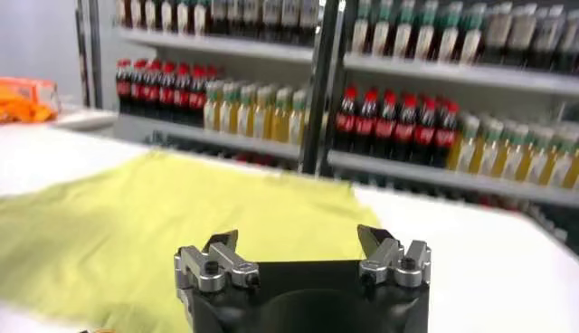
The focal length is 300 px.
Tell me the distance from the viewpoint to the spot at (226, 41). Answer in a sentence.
I'd say 93.8 cm.

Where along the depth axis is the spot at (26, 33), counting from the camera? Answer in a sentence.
I'd say 190.8 cm.

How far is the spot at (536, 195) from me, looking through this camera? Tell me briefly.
Depth: 82.4 cm.

